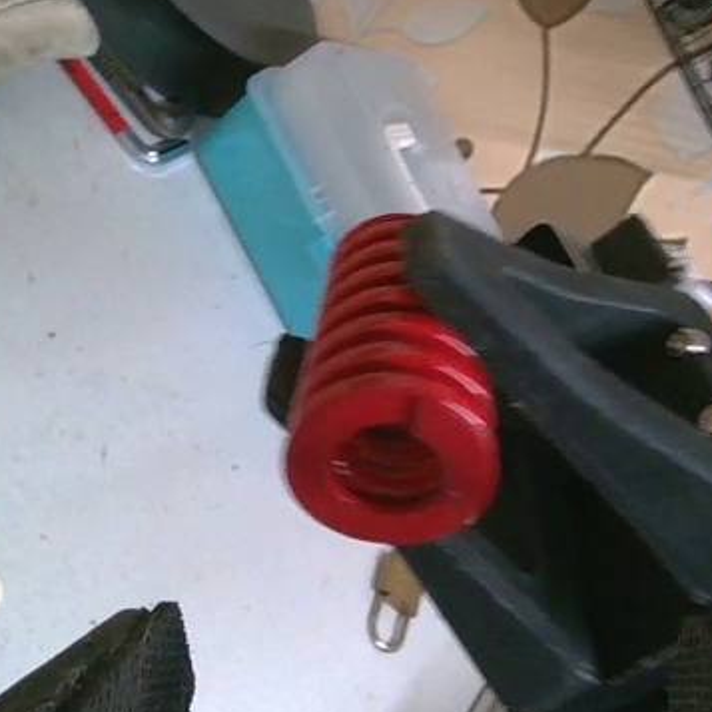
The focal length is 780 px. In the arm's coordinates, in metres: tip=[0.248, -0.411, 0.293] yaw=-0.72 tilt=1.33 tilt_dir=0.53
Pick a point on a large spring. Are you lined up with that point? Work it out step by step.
Large spring: at (385, 383)
Spot straight below the gripper: left of the image
Error right in the image ≈ -0.013 m (measured parallel to the ground, though from here the point appears right of the landing spot)
Error up in the image ≈ 0.035 m
Image right, in the arm's axes = (cos(yaw), sin(yaw)) = (cos(-0.72), sin(-0.72)) = (0.752, -0.659)
Image up, in the arm's axes = (-sin(yaw), cos(yaw)) = (0.659, 0.752)
Move = error right · image right + error up · image up = -0.013 · (0.752, -0.659) + 0.035 · (0.659, 0.752) = (0.013, 0.035) m
New position = tip + move = (0.248, -0.411) + (0.013, 0.035) = (0.261, -0.376) m
Length of the move = √(0.013² + 0.035²) = 0.037 m
Lined up (within 0.02 m)? 0.037 ≥ 0.02, so no
